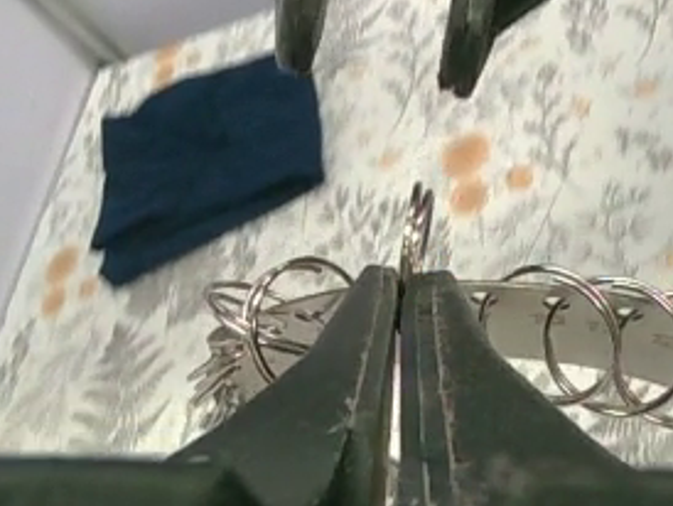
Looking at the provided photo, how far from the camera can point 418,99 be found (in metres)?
0.756

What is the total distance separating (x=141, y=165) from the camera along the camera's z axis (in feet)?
2.797

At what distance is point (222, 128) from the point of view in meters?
0.815

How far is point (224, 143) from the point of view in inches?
31.86

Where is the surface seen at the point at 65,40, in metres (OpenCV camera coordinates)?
(-0.296, -0.234, 1.057)

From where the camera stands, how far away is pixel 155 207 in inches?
32.14

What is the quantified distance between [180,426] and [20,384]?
19.8 centimetres

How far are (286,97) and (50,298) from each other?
280 millimetres

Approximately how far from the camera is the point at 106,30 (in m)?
1.072

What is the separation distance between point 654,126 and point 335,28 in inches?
13.80

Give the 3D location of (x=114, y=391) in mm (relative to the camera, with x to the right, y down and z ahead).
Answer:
(-170, 106, 767)

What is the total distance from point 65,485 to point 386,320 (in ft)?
0.281

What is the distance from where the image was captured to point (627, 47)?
66.5cm

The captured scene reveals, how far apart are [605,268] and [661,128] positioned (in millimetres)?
108

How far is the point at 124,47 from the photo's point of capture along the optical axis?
1.088 m

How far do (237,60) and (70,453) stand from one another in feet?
1.284

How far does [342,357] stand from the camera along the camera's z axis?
4.13 inches

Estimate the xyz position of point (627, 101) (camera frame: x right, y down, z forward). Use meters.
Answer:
(0.201, -0.104, 0.641)
